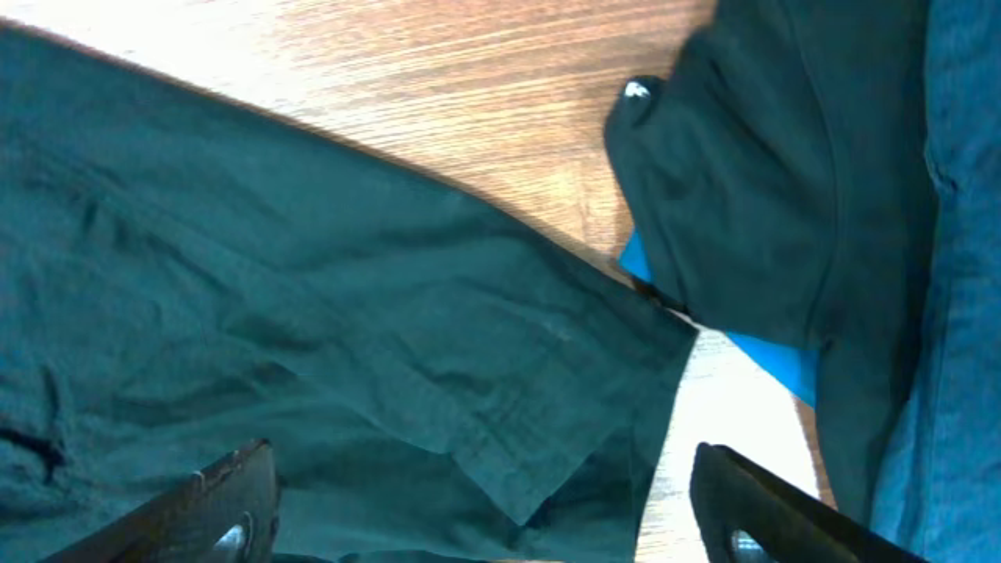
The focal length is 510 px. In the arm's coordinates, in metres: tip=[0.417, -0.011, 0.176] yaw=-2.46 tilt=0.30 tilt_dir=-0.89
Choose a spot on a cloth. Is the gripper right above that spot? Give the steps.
Cloth: pixel (261, 290)
Where the gripper would land: (496, 302)
Error right in the image ≈ -0.131 m
Error up in the image ≈ 0.006 m
Image right, in the arm's axes = (cos(yaw), sin(yaw)) = (cos(-2.46), sin(-2.46)) = (-0.777, -0.630)
Image up, in the arm's axes = (-sin(yaw), cos(yaw)) = (0.630, -0.777)
Move = error right × image right + error up × image up = -0.131 × (-0.777, -0.630) + 0.006 × (0.630, -0.777) = (0.106, 0.078) m
Goal = tip + move = (0.417, -0.011) + (0.106, 0.078) = (0.523, 0.067) m
Distance to move = √(0.106² + 0.078²) = 0.132 m
Lined up (within 0.02 m)? 0.132 ≥ 0.02, so no
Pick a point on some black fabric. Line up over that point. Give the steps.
Black fabric: pixel (767, 143)
Where the gripper would land: (496, 302)
Error right in the image ≈ 0.130 m
Error up in the image ≈ 0.084 m
Image right, in the arm's axes = (cos(yaw), sin(yaw)) = (cos(-2.46), sin(-2.46)) = (-0.777, -0.630)
Image up, in the arm's axes = (-sin(yaw), cos(yaw)) = (0.630, -0.777)
Move = error right × image right + error up × image up = 0.130 × (-0.777, -0.630) + 0.084 × (0.630, -0.777) = (-0.048, -0.147) m
Goal = tip + move = (0.417, -0.011) + (-0.048, -0.147) = (0.369, -0.158) m
Distance to move = √((-0.048)² + (-0.147)²) = 0.155 m
Lined up before the move (within 0.02 m)? 0.155 ≥ 0.02, so no
